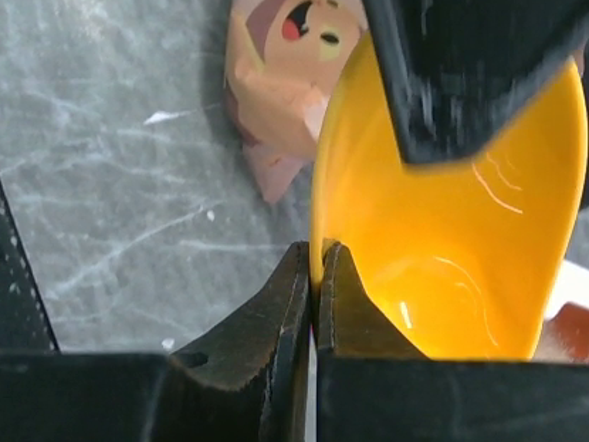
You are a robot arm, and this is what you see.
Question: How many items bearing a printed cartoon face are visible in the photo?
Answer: There is one item bearing a printed cartoon face.

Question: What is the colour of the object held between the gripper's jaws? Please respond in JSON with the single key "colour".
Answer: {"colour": "yellow-orange"}

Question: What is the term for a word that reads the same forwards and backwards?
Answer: Such a word is called a palindrome.

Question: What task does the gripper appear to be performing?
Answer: Gripping a curved, hollow object by its rim

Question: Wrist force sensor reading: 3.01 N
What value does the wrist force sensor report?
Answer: The wrist force sensor reports 3.01 N.

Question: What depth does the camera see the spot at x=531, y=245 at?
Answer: 145 millimetres.

